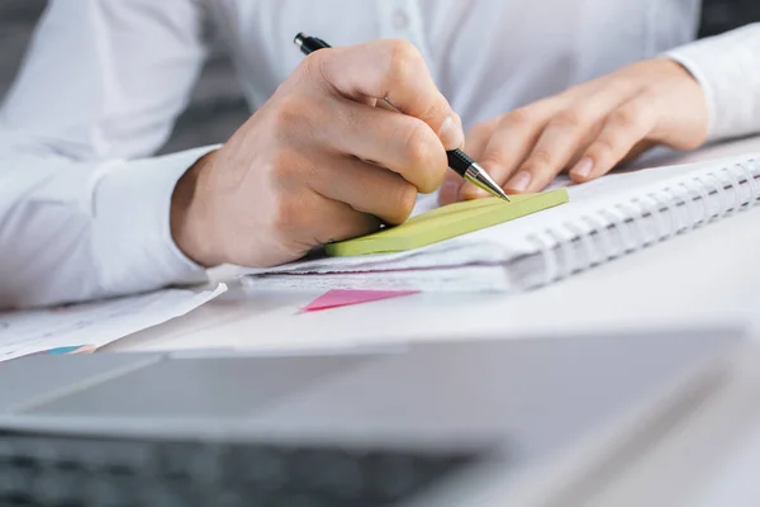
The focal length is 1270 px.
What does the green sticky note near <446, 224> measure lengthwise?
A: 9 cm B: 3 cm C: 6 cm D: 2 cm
A
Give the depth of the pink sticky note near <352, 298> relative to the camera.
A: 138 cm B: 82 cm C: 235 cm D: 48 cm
D
